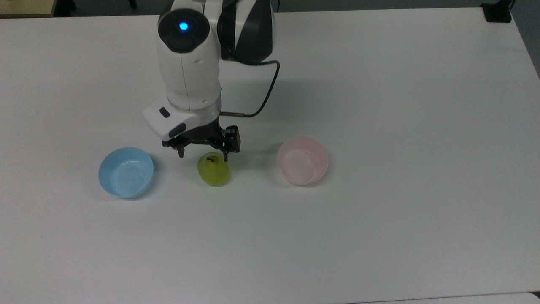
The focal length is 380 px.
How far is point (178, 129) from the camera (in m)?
0.60
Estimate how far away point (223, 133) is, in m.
0.71
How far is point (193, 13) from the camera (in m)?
0.51
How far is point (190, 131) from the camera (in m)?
0.66
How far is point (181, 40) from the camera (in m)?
0.49
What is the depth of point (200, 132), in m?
0.66
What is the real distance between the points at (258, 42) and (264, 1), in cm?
6.2
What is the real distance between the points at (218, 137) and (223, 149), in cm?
4.1
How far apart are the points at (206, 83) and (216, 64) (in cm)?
3.1
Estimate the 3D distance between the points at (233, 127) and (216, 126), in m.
0.05
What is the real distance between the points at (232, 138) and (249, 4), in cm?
24.3
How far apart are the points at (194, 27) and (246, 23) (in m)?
0.10
